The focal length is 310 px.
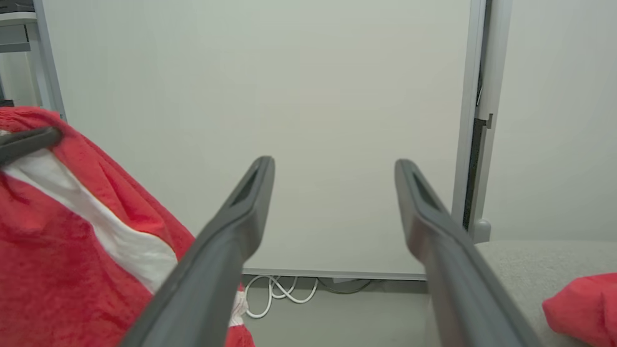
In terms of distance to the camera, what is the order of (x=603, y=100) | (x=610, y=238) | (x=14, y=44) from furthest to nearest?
(x=14, y=44)
(x=610, y=238)
(x=603, y=100)

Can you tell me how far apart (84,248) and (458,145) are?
0.676 meters

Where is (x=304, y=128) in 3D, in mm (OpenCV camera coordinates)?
(-11, -106, 711)

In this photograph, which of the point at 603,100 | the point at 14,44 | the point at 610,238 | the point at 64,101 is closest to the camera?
the point at 603,100

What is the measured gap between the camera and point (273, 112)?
2.327 ft

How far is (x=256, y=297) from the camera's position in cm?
88.2

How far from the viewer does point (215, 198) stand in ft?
2.673

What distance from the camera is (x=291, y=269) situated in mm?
858

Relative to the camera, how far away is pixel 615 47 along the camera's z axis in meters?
0.524

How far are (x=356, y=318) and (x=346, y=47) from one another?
66.0 cm

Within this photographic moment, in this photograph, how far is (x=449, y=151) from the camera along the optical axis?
0.674 metres

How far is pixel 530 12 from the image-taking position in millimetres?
538

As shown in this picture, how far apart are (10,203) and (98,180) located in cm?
4.4

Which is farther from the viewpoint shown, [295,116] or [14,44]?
[14,44]

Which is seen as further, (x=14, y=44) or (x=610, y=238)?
(x=14, y=44)

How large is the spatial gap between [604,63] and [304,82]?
0.631 meters

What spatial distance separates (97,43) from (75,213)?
0.712 metres

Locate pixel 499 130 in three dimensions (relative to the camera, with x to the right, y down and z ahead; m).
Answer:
(0.422, -0.095, 0.635)

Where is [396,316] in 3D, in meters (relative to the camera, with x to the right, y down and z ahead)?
(0.222, 0.364, 0.782)

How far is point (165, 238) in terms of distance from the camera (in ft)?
0.683

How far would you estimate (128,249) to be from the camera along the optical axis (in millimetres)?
199

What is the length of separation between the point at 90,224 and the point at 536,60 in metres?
0.755
